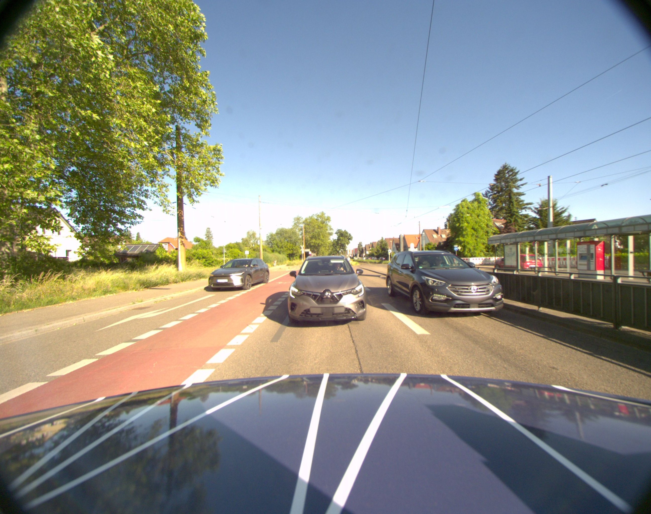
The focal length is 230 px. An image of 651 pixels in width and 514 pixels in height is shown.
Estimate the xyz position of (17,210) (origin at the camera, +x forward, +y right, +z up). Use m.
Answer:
(7.56, -10.21, 1.64)

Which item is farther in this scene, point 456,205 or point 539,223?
point 539,223

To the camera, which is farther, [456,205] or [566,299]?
[456,205]

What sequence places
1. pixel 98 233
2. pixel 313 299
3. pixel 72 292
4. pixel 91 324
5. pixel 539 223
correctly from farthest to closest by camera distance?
pixel 539 223 → pixel 98 233 → pixel 72 292 → pixel 91 324 → pixel 313 299

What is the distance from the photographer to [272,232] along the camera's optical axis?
64062 millimetres

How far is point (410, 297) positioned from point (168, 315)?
741 centimetres

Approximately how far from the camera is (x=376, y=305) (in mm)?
7613

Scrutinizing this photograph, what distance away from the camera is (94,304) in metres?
8.32

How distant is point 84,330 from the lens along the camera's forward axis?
5.81m

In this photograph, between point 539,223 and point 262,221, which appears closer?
point 262,221

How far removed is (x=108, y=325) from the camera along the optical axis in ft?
20.5

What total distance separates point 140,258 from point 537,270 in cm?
4322

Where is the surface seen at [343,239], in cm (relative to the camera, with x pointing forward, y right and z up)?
(6291, 452, 543)

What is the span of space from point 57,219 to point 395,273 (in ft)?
41.6

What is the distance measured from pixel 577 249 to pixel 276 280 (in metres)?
18.0

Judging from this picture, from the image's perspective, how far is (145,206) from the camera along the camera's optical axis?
1158cm

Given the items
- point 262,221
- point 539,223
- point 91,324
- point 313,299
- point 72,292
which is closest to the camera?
point 313,299

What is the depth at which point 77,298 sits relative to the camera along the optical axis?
840 centimetres

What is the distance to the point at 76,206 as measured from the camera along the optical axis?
14.2m

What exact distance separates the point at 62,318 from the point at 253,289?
6.79 m

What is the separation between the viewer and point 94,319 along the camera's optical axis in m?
6.55

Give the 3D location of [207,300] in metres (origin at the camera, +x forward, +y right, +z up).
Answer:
(9.51, -4.96, -1.70)

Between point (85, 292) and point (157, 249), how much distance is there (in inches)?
1100
